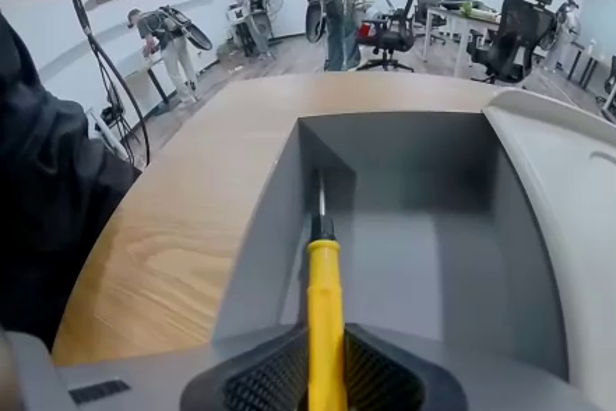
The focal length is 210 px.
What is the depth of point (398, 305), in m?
0.110
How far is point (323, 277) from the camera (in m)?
0.113
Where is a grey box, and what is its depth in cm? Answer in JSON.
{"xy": [435, 207], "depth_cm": 14.1}
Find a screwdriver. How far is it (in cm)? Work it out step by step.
Location: (323, 305)
Opposite edges: (306, 307), (342, 305)
Apparent size = √((342 - 306)² + (307 - 305)²) = 36 px
Physical size ≈ 2.0 cm
Depth = focal length × physical size / apparent size = 210 × 2.0 / 36 = 11.7 cm
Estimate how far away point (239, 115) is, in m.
0.277
